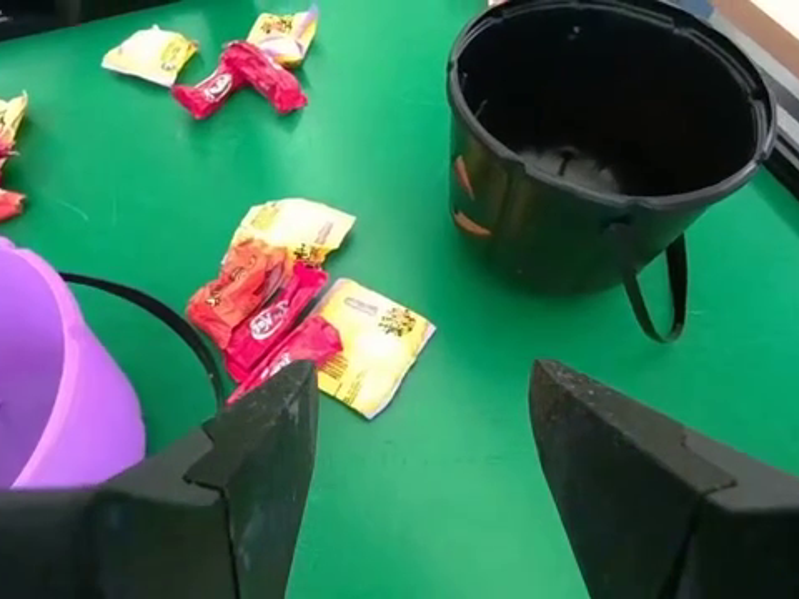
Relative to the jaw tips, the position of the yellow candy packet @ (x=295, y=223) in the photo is higher.
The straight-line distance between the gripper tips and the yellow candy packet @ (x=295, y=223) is 305mm.
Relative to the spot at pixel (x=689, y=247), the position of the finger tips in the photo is lower.
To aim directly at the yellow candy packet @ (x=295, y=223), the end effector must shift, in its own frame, down.
